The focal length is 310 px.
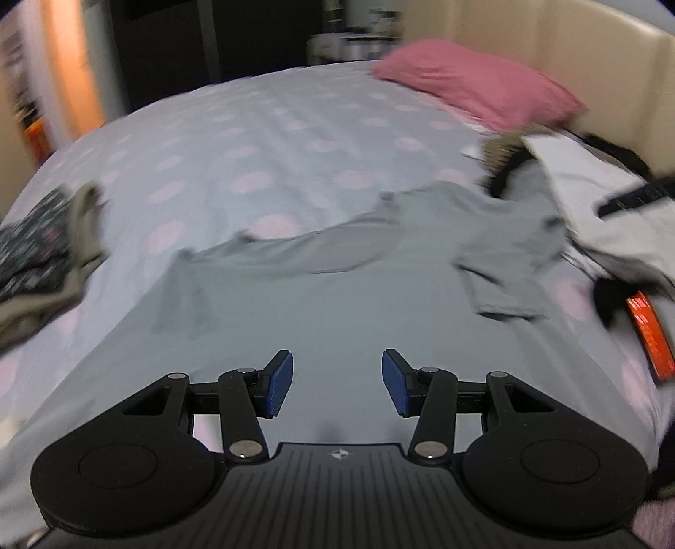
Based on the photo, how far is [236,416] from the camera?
0.239 feet

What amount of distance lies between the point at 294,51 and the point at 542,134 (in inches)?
83.20

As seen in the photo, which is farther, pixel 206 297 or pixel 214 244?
pixel 214 244

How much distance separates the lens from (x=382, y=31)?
1.49 meters

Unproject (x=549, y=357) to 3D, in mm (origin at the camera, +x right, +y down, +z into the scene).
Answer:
(226, 82, 279)

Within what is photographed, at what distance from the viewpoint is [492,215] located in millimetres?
438

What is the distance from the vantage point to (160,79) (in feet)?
5.27

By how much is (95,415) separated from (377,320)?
32.4 centimetres

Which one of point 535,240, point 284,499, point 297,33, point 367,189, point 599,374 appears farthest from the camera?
point 297,33

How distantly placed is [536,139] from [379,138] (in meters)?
0.33

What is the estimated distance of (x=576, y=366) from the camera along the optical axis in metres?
0.27

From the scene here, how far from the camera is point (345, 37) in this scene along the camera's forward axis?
1.35 metres

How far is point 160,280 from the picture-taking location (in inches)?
14.03

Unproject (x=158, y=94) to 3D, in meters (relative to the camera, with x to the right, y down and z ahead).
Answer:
(-1.302, -1.338, 1.677)

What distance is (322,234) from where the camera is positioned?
0.41 meters

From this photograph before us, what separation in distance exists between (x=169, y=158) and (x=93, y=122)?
3.11 meters

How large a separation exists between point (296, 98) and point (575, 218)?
2.757ft

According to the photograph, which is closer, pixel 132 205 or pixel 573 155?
pixel 573 155

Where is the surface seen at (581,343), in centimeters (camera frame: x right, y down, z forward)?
(28.6, 7.3, 28.7)

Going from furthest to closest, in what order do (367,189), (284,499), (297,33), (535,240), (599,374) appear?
(297,33), (367,189), (535,240), (599,374), (284,499)

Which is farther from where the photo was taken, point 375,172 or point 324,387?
point 375,172

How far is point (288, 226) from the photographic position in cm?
42.2

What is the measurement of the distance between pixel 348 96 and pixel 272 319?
2.712ft
